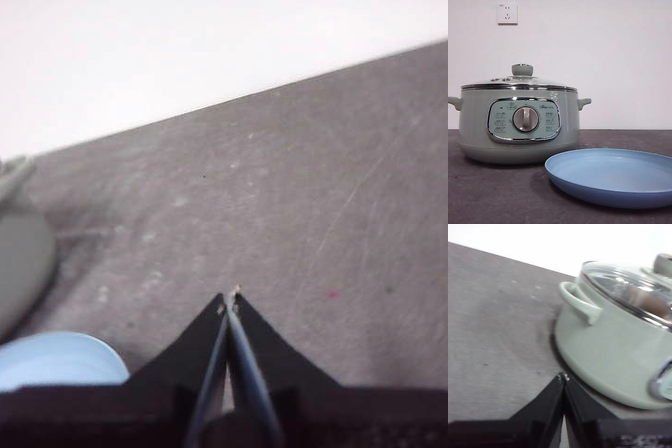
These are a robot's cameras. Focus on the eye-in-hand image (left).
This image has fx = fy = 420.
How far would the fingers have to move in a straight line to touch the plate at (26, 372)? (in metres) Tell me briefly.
Close to 0.253 metres.
